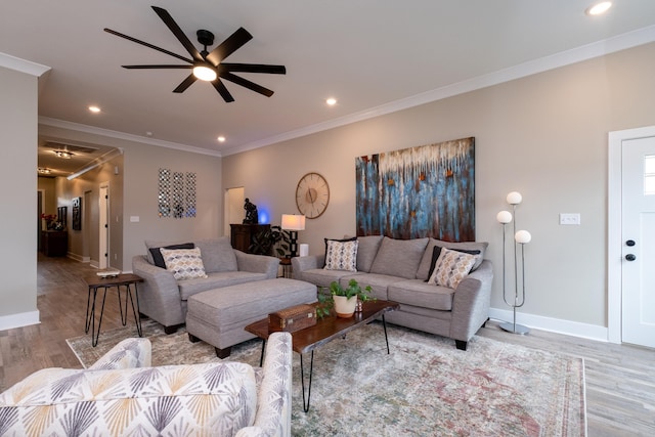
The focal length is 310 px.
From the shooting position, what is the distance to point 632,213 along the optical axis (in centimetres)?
288

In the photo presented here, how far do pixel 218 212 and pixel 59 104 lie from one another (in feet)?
11.8

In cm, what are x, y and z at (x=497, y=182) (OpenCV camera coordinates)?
(200, -42, 361)

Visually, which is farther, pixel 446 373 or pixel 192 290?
pixel 192 290

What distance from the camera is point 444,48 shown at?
9.97ft

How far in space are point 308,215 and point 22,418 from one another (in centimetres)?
503

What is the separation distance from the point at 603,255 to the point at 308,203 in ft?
13.3

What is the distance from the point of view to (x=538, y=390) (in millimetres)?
2146

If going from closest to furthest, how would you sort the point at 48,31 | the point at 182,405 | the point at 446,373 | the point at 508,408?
the point at 182,405
the point at 508,408
the point at 446,373
the point at 48,31

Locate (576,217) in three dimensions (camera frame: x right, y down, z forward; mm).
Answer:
(2533, -10, 3129)

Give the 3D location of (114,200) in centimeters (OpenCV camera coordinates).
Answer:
(-460, -40, 663)

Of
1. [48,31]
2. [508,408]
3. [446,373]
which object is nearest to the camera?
[508,408]

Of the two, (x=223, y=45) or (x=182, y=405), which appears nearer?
(x=182, y=405)

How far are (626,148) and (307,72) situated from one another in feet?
10.7

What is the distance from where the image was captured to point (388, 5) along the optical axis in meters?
2.44

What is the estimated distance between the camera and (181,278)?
3469mm

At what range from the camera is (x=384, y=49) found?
10.0ft

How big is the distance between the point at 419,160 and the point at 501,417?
3052mm

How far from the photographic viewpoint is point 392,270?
12.9 ft

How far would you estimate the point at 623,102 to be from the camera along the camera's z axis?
2926 millimetres

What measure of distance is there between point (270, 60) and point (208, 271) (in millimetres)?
2642

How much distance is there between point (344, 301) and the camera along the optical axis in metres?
2.42

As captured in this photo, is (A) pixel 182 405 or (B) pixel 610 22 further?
(B) pixel 610 22
